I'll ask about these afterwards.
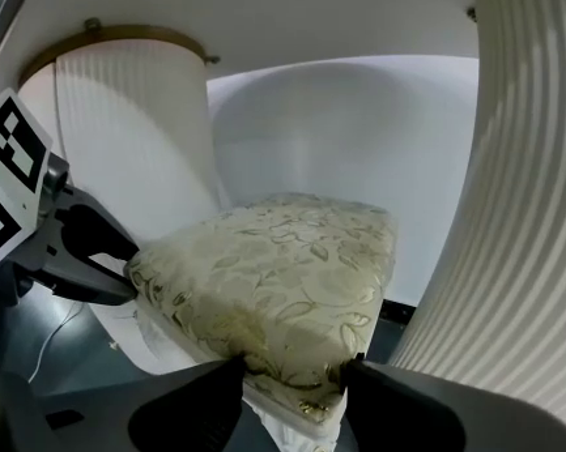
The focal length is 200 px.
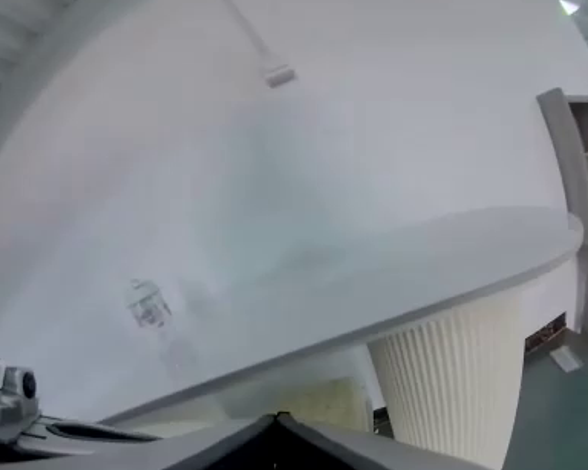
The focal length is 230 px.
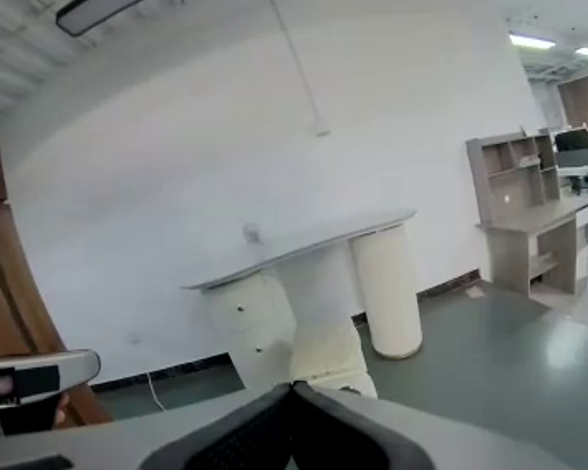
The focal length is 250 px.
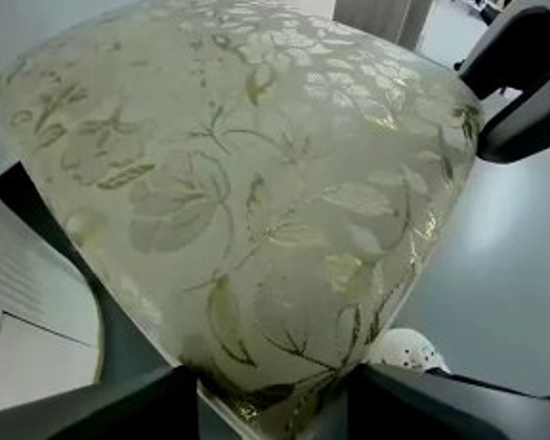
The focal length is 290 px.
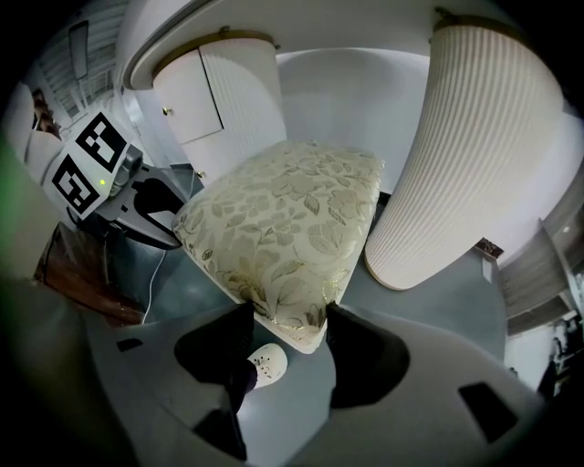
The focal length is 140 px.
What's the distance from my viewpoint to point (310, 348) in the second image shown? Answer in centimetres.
Relative to the camera, point (310, 348) in the second image shown sits at a depth of 20.1 centimetres.
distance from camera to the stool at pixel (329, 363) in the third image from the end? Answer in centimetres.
The picture puts the stool at pixel (329, 363) in the third image from the end at a depth of 72.3 centimetres.
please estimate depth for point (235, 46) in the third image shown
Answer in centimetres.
Looking through the camera, point (235, 46) in the third image shown is about 136.7 centimetres away.
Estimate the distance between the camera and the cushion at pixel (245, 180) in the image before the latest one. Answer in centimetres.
By my estimate, the cushion at pixel (245, 180) in the image before the latest one is 10.1 centimetres from the camera.
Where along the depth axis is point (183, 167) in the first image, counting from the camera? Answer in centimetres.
From the lens, point (183, 167) in the first image is about 31.2 centimetres away.
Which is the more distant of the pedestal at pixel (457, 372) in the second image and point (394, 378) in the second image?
Of the two, the pedestal at pixel (457, 372) in the second image and point (394, 378) in the second image, the farther is point (394, 378) in the second image.
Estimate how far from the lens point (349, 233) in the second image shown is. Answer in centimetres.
By my estimate, point (349, 233) in the second image shown is 67.6 centimetres from the camera.
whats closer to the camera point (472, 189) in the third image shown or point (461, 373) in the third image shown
Comparing how far point (472, 189) in the third image shown and point (461, 373) in the third image shown are from the camera, the nearer is point (461, 373) in the third image shown.
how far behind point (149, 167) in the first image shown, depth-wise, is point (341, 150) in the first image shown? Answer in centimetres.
Relative to the camera, point (341, 150) in the first image shown is deeper than point (149, 167) in the first image shown by 21.1 centimetres.
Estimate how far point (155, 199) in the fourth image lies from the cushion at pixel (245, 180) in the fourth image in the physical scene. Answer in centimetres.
Going straight from the cushion at pixel (245, 180) in the fourth image to point (155, 199) in the fourth image covers 3.3 centimetres.
